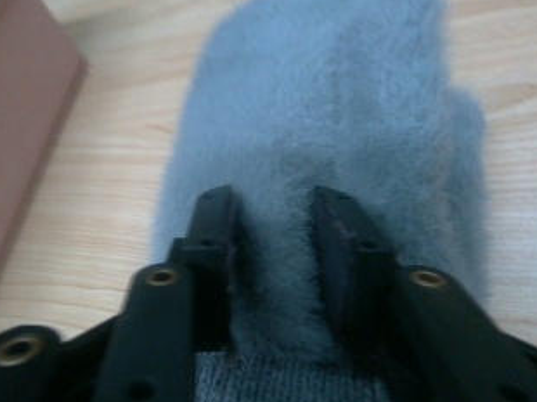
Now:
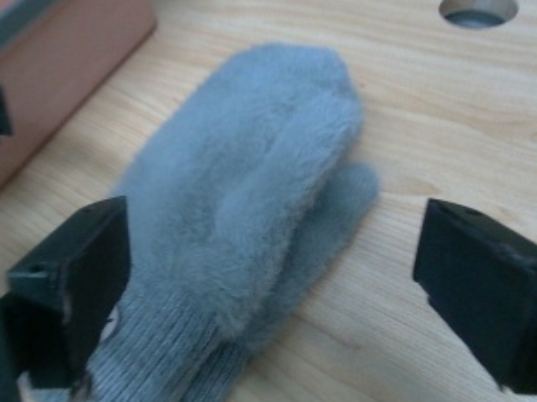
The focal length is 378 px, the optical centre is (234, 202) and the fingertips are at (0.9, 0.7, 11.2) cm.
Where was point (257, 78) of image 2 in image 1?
[276, 33]
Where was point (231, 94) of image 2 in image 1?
[256, 64]
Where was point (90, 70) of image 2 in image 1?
[31, 135]
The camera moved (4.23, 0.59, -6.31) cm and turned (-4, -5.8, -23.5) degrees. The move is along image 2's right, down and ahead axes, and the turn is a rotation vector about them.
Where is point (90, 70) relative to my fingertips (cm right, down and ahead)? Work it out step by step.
Same point in image 1: (31, 135)
Lens distortion: small
Without the rotation = (31, 135) rotated by (4, 5.8, 23.5) degrees = (120, 45)
Shift in x = 120 - 90 = 30 px
Pixels from centre = 120 - 234 = -114 px
Depth = (focal length × move right - pixels from centre × move ahead) / shift = (378 × 4.23 - (-114) × (-6.31)) / 30 = (1598.94 - 719.34) / 30 = 879.6 / 30 = 29.3 cm
Right of the camera ≈ -11.3 cm
Down from the camera ≈ -10.4 cm
Offset = (right, down, depth) - fingertips = (-11.3, -10.4, 29.3) - (0.9, 0.7, 11.2) = (-12.2, -11.1, 18.1) cm
Would closing now pinch that exact spot? no
